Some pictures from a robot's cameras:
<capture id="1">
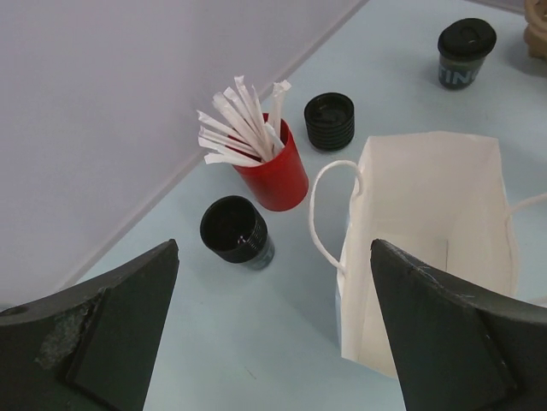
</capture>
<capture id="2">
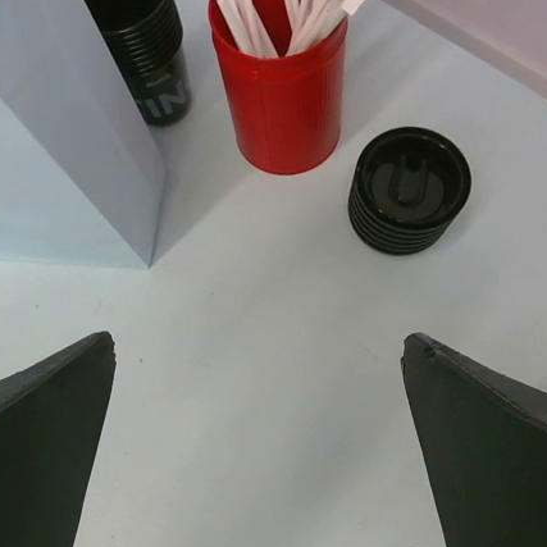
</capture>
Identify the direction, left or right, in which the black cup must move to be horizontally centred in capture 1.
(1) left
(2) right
1
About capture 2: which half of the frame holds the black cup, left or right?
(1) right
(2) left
2
